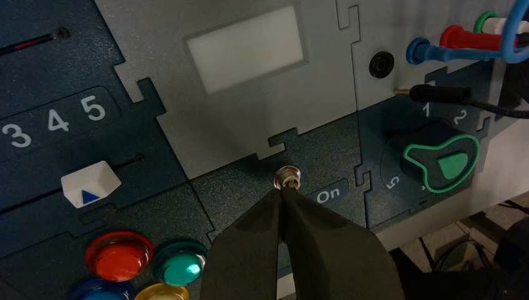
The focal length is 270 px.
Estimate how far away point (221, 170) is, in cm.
14.2
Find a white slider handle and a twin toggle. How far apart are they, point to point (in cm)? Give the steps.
White slider handle: pixel (90, 185), depth ≈ 10.9 cm
Twin toggle: pixel (287, 179), depth ≈ 15.1 cm
Gap across the image ≈ 8.4 cm
Depth gap = 15.1 − 10.9 = 4.2 cm
Total distance = √(gap across the image² + depth gap²) = √(8.4² + 4.2²) = 9.4 cm
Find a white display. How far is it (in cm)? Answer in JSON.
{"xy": [246, 47], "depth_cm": 11.8}
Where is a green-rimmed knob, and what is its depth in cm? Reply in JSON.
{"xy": [443, 164], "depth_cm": 16.3}
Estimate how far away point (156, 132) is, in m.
0.12
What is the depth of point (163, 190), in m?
0.14
